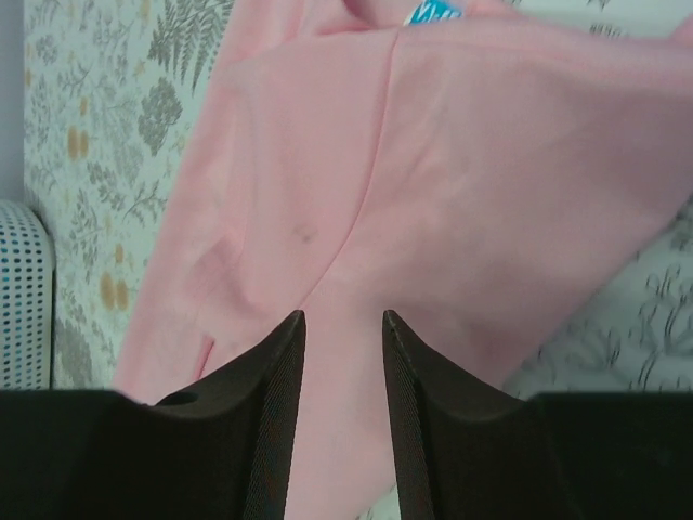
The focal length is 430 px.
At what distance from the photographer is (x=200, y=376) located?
0.988ft

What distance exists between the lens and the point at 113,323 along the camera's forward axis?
1.381ft

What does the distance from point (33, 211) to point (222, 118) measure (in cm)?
53.6

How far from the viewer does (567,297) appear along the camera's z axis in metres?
0.134

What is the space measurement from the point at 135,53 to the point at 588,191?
14.28 inches

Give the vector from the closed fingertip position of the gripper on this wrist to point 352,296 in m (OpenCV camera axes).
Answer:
(0.004, -0.006, 0.035)

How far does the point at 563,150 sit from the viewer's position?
12.8 centimetres

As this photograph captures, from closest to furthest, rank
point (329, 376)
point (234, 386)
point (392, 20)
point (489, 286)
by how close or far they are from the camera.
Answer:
point (234, 386) → point (489, 286) → point (392, 20) → point (329, 376)

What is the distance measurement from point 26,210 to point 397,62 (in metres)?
0.623

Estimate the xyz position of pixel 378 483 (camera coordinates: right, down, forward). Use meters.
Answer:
(0.015, 0.101, 0.194)

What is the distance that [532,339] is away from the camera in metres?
0.144

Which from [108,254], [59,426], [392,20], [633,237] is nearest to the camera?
[59,426]

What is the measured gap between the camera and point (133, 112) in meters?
0.355

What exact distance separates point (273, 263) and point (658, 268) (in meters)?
0.161

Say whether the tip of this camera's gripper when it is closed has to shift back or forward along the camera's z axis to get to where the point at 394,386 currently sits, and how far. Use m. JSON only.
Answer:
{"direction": "back", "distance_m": 0.043}

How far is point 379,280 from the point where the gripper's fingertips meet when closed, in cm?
3.2

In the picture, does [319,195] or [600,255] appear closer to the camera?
[600,255]

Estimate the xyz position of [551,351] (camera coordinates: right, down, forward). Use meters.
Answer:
(0.068, 0.029, 0.141)

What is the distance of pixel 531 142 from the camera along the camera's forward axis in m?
0.132

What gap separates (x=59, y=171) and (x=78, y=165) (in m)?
0.079

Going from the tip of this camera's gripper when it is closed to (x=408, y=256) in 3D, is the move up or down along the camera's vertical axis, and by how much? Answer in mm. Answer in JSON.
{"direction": "up", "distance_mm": 22}

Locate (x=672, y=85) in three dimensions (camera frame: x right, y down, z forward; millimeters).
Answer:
(85, -47, 110)

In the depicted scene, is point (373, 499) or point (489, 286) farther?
point (373, 499)

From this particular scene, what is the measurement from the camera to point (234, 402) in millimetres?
70

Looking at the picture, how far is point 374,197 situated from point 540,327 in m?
0.080

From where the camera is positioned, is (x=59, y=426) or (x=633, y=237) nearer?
(x=59, y=426)

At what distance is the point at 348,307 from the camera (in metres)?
0.188
